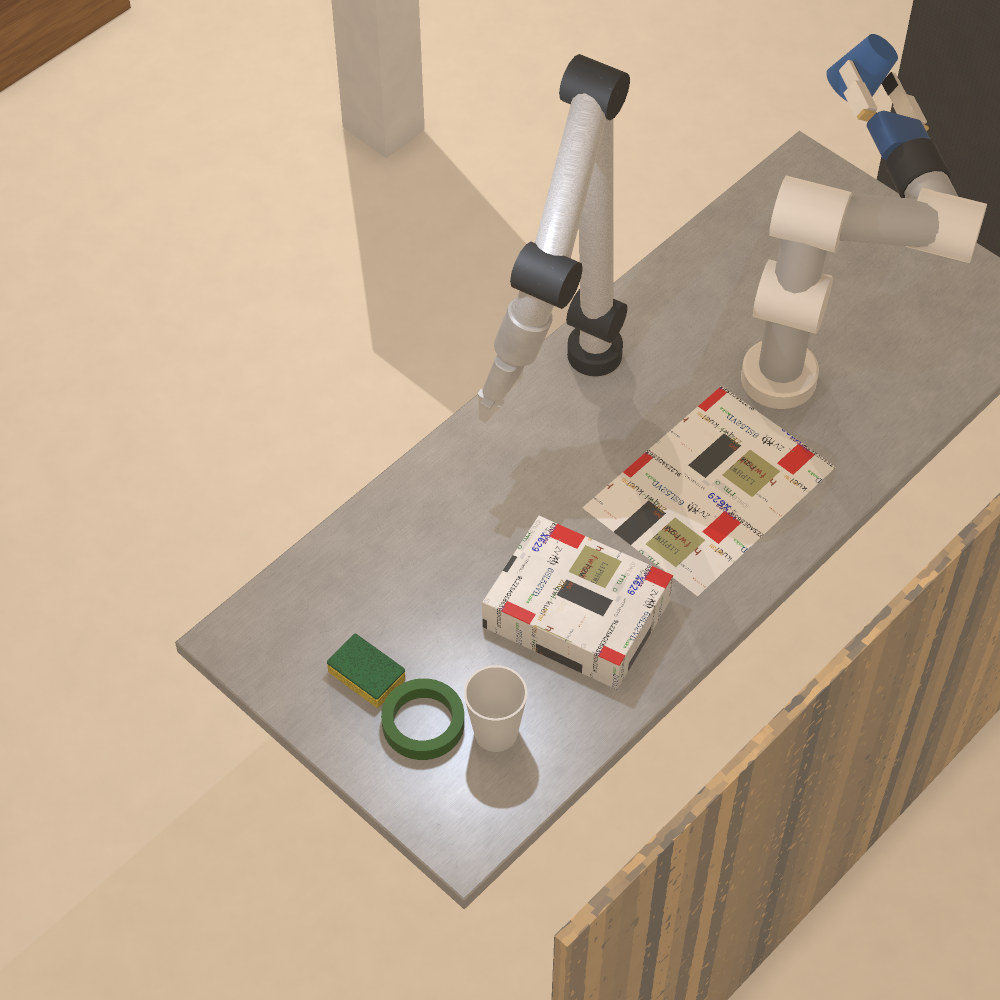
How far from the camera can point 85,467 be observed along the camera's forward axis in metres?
3.813

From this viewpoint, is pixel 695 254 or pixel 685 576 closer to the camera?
pixel 685 576

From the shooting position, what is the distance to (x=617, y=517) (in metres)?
2.883

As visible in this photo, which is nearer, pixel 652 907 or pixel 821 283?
pixel 652 907

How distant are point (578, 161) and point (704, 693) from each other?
127.5cm

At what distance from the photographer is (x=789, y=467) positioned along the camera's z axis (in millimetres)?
2931

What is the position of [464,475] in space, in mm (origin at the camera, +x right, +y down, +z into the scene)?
(-50, -34, 2925)

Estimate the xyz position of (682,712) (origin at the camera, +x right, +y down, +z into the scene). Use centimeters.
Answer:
(30.6, 35.7, 351.5)

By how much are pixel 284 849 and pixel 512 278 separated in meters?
1.248

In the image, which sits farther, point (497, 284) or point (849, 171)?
point (497, 284)

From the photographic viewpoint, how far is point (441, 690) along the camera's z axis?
2698 millimetres

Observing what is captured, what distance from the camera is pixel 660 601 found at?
274.7cm

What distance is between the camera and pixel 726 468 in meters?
2.930

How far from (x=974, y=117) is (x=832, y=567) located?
0.810 m

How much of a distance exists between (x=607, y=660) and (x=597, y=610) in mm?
76

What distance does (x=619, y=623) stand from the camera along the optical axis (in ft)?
8.892

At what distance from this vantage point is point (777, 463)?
2935 millimetres
